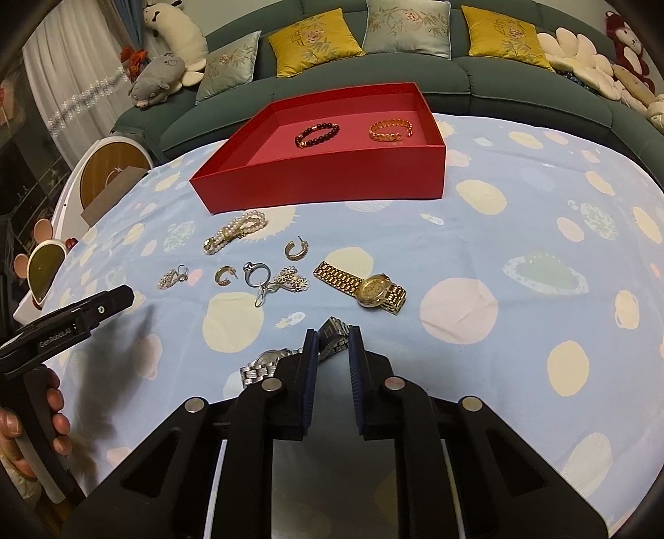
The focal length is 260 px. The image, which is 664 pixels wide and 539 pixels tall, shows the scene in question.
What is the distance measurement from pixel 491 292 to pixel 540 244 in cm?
6.7

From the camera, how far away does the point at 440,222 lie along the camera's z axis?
178 mm

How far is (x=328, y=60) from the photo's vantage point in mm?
865

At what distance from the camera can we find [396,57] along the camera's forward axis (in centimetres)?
73.3

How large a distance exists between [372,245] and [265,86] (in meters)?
1.04

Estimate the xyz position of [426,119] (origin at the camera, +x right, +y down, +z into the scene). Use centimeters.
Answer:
(10.3, -16.4, 23.1)

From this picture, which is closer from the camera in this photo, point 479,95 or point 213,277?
point 213,277

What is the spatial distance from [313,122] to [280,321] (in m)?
0.34

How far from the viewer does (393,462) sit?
0.09m

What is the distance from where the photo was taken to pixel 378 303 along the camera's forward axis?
0.14m

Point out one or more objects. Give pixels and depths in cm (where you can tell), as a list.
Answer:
- round wooden stool (110, 176)
- flower pendant (292, 282): 17.5 cm
- pearl bracelet (234, 230)
- ring (257, 273)
- silver watch (265, 364): 13.9 cm
- gold bracelet (390, 129)

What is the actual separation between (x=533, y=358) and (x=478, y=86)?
2.858ft

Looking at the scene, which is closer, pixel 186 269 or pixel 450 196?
pixel 450 196

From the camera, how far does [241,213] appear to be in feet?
0.80

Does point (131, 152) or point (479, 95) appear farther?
point (131, 152)

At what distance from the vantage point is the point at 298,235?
0.667 feet

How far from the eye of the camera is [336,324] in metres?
0.14

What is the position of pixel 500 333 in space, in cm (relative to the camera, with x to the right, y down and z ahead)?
(9.5, 3.7, 11.9)
